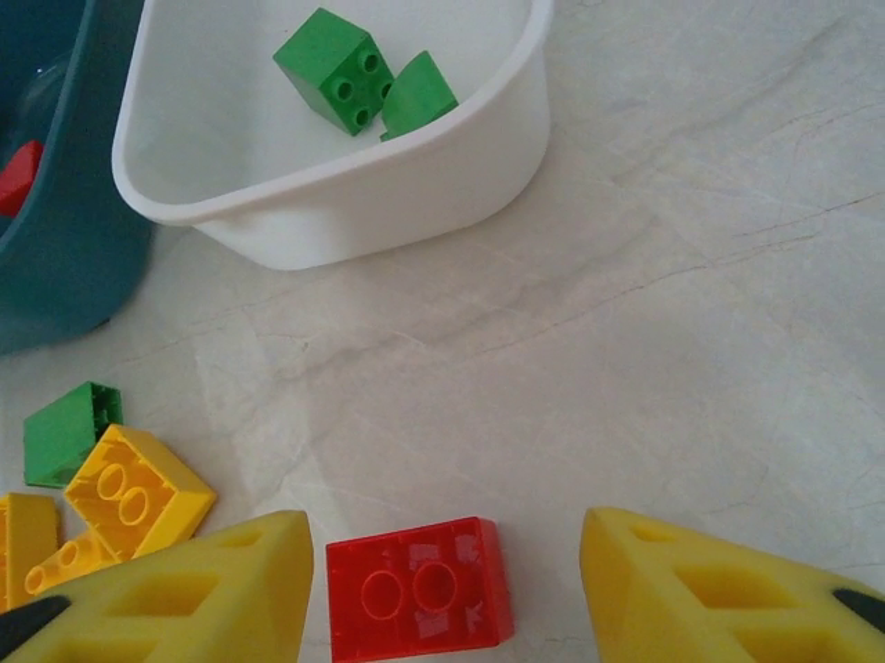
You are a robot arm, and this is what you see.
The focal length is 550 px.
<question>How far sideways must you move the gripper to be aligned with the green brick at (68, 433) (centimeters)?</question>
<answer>15.6cm to the left</answer>
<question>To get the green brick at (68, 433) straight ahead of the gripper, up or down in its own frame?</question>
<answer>down</answer>
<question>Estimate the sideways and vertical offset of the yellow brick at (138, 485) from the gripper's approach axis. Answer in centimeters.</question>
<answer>11.1cm to the left; 6.5cm down</answer>
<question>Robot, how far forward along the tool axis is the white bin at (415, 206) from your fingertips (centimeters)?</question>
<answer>11.4cm</answer>
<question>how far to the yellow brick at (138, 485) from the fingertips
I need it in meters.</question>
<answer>0.154m</answer>
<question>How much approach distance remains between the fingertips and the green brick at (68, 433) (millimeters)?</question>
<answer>115mm</answer>
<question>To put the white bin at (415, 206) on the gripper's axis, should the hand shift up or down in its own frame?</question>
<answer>up</answer>
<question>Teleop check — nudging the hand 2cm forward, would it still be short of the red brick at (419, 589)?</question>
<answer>yes</answer>
